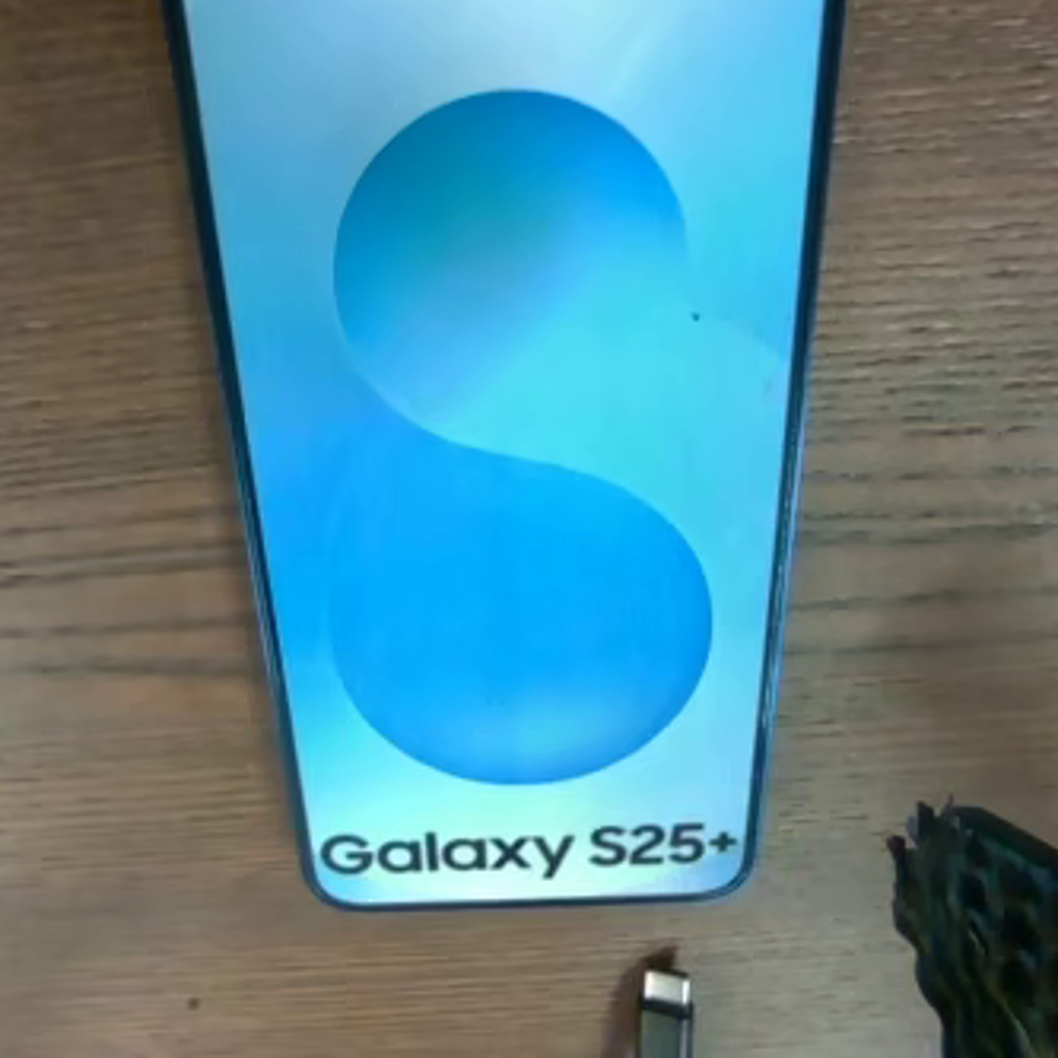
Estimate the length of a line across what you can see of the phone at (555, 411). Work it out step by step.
Real size ≈ 7.6 cm
Endpoints: (230, 411), (802, 411)
Size in the image = 802 − 230 = 572 px
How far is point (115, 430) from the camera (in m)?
0.15
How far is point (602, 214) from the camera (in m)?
0.12
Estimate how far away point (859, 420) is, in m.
0.15
